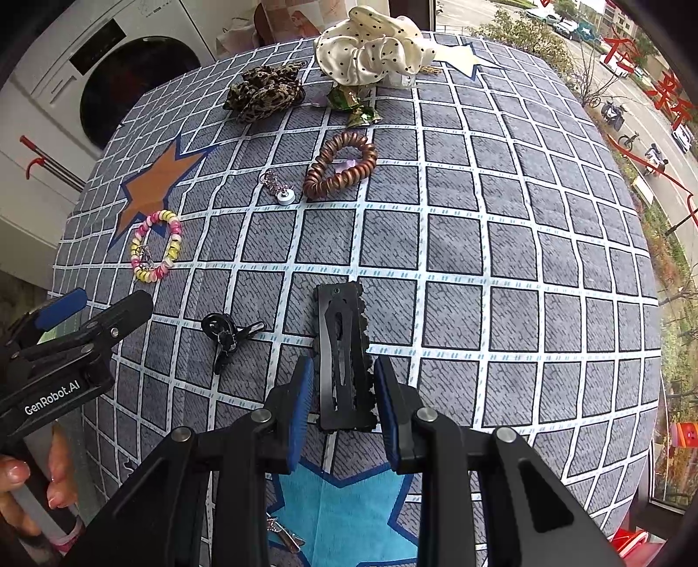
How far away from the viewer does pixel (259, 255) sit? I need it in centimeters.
17.0
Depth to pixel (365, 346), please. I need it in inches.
5.2
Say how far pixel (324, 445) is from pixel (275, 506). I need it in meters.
0.057
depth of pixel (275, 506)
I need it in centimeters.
12.7
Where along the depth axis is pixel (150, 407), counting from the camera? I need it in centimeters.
15.7
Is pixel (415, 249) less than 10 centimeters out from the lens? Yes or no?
no
